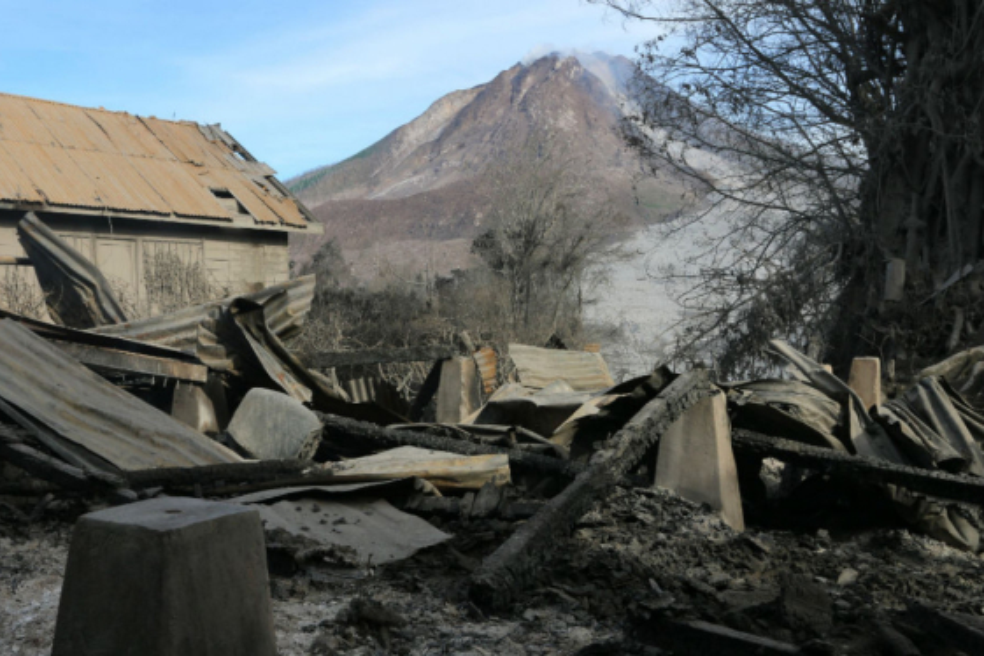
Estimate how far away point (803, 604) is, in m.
3.018
